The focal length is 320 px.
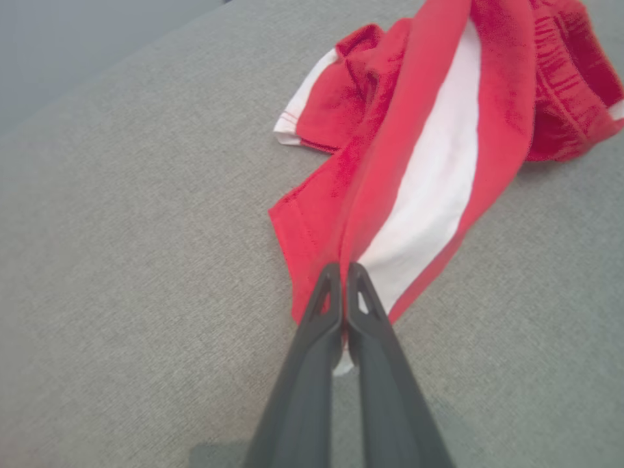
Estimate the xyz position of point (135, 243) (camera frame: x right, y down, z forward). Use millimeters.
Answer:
(-107, 6, 207)

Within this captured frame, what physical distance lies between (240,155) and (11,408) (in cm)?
19.2

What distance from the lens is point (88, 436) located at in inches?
6.54

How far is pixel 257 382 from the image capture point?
16.6 centimetres

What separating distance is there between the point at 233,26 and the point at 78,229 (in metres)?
0.214

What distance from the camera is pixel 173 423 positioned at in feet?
0.536

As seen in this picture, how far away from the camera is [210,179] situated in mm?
219

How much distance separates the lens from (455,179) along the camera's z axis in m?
0.142

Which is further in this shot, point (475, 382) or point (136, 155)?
point (136, 155)

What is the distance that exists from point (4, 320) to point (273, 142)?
0.195 meters

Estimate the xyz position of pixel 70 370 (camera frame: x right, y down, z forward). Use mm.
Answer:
(-130, 74, 181)

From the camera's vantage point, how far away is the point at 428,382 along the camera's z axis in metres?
0.157

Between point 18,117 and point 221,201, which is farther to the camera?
point 18,117

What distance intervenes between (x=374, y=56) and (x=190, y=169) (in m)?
0.139

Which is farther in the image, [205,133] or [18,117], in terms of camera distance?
[18,117]

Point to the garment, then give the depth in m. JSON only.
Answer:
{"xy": [434, 162], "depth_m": 0.144}

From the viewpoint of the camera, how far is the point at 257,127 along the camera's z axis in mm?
233

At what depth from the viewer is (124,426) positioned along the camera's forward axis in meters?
0.166
